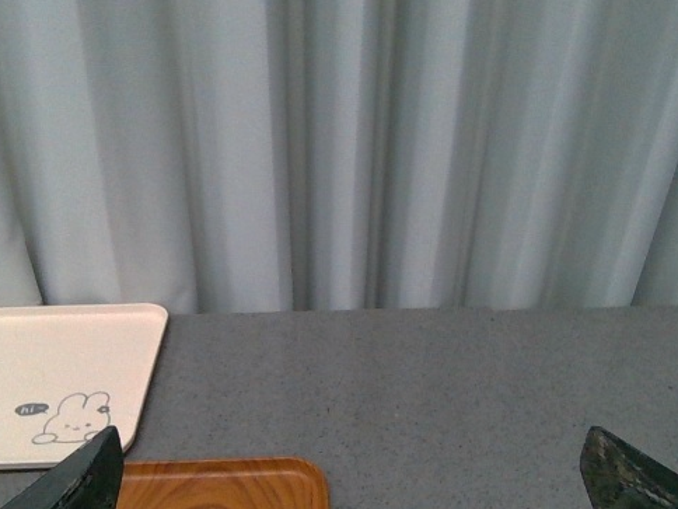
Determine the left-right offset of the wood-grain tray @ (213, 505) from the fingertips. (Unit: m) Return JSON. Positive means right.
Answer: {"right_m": -0.074}
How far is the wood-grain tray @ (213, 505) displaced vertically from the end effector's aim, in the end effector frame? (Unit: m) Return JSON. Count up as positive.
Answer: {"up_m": -0.286}
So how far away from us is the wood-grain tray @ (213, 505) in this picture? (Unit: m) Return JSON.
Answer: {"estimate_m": 0.447}
